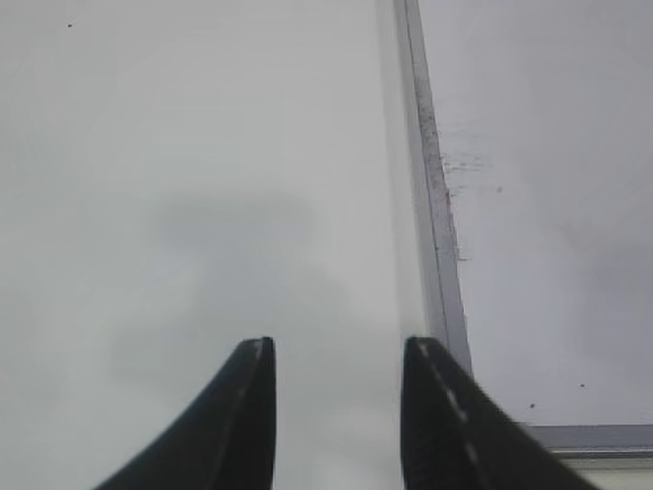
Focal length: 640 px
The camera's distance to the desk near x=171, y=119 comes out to 45.3cm.
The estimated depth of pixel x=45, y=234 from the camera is 40.0cm.
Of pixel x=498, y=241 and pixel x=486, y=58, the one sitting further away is pixel x=486, y=58.
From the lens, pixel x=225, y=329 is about 35.4cm away.
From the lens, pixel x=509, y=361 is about 32.9cm away.
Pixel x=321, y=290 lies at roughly 36.5cm from the camera.
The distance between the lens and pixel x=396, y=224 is 38.9cm.
